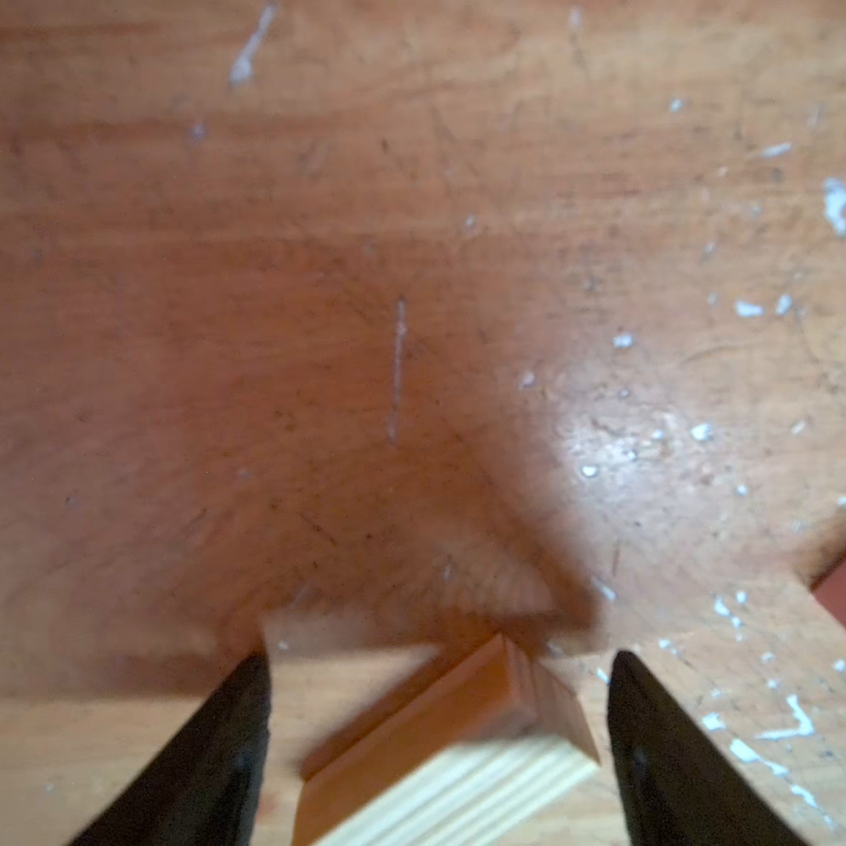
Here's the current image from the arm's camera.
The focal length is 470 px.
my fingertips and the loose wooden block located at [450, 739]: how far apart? 1.1 centimeters
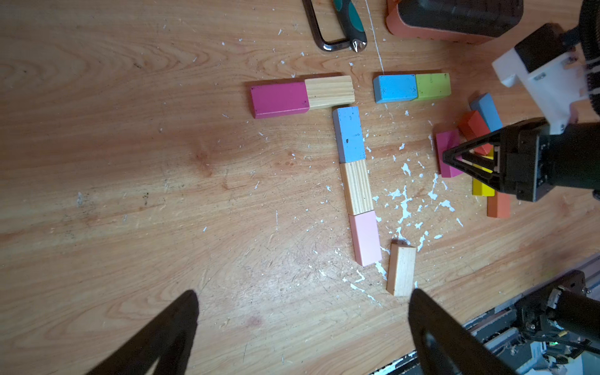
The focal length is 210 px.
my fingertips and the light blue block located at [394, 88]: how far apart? 26.5 centimeters
